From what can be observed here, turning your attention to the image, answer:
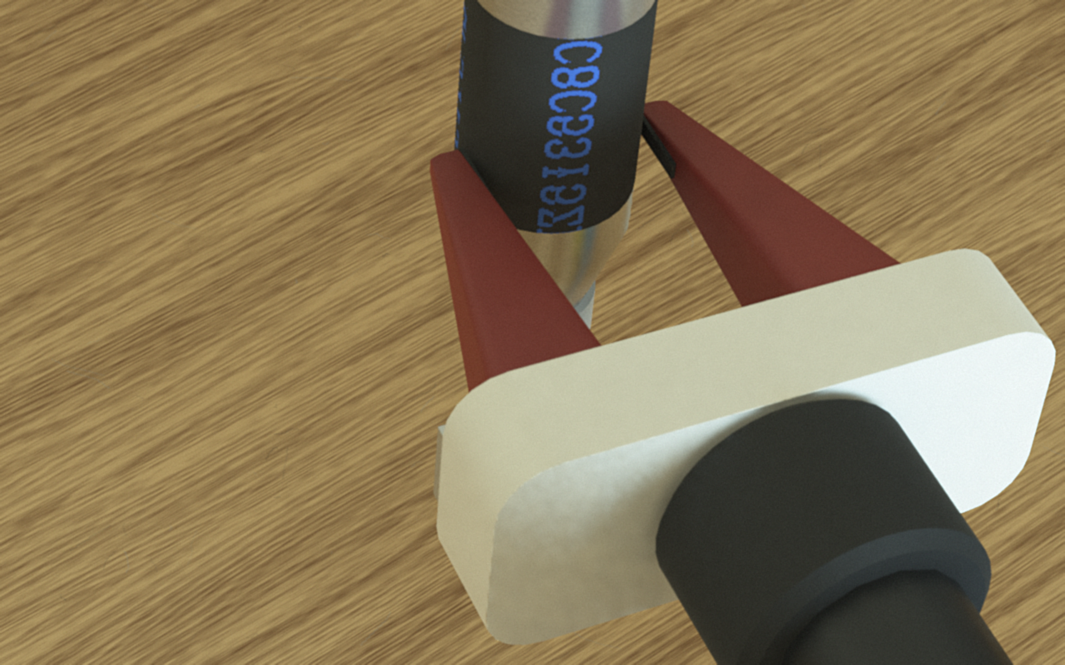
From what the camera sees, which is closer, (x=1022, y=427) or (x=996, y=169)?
(x=1022, y=427)

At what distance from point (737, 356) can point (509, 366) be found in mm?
48

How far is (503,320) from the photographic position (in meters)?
0.638

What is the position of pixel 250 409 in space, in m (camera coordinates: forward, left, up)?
(1.094, 0.101, -0.028)

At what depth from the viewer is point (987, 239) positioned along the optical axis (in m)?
1.154

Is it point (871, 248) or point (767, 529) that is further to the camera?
point (871, 248)

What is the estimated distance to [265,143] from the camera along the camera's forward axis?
3.903 feet

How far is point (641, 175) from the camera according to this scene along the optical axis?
3.863ft

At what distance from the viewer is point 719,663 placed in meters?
0.603

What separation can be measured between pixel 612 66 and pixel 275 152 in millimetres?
539

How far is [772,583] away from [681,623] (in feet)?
1.465

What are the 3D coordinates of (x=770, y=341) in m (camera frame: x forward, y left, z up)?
(0.617, -0.048, -0.002)

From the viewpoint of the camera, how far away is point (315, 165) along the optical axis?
1181mm

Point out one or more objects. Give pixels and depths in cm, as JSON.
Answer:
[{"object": "bottle", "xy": [557, 123], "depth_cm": 66.7}]

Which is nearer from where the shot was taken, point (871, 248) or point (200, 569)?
point (871, 248)

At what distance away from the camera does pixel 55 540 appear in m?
1.052

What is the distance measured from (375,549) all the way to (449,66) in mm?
251

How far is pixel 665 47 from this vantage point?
1.229 metres
